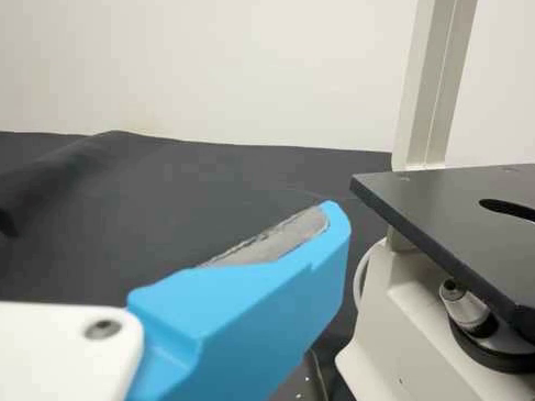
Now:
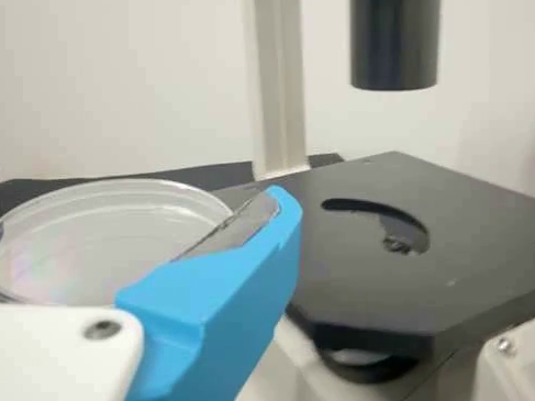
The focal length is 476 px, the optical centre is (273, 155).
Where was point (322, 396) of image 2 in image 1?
[458, 373]
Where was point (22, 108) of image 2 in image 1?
[131, 64]
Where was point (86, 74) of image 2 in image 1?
[196, 41]
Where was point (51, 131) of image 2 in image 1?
[153, 90]
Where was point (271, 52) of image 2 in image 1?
[439, 47]
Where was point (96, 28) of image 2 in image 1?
out of view
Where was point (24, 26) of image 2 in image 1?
out of view
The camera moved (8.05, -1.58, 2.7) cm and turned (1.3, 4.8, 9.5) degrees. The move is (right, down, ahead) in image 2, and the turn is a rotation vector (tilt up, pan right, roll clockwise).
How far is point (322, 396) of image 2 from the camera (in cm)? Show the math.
In image 1: (458, 373)
Lens distortion: small
Corrected for the turn = (458, 373) rotated by (-1.3, -4.8, -9.5) degrees = (448, 349)
Shift in x = 448 - 322 = 126 px
Pixels from centre = 448 - 273 = 175 px
Depth = (focal length · move right - pixels from centre · move ahead) / shift = (476 · 8.05 - 175 · 2.7) / 126 = (3831.8 - 472.5) / 126 = 3359.3 / 126 = 26.7 cm
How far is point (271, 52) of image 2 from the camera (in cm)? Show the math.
In image 1: (439, 47)
Lens distortion: small
Corrected for the turn = (439, 47) rotated by (-1.3, -4.8, -9.5) degrees = (376, 39)
Shift in x = 376 - 271 = 105 px
Pixels from centre = 376 - 273 = 103 px
Depth = (focal length · move right - pixels from centre · move ahead) / shift = (476 · 8.05 - 103 · 2.7) / 105 = (3831.8 - 278.1) / 105 = 3553.7 / 105 = 33.8 cm
